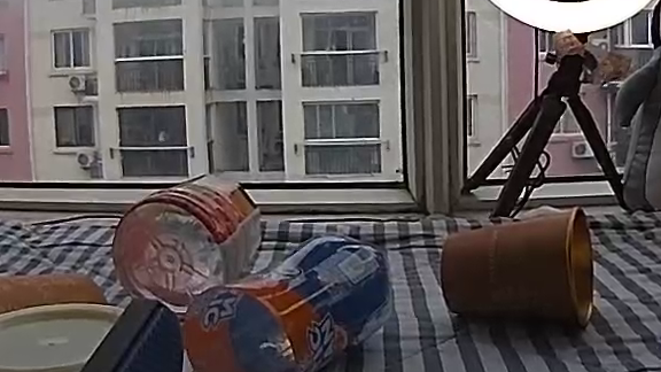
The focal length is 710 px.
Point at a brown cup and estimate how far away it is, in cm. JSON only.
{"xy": [535, 264], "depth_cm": 40.3}
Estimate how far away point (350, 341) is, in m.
0.364
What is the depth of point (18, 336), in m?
0.172
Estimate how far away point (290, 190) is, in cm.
82.5
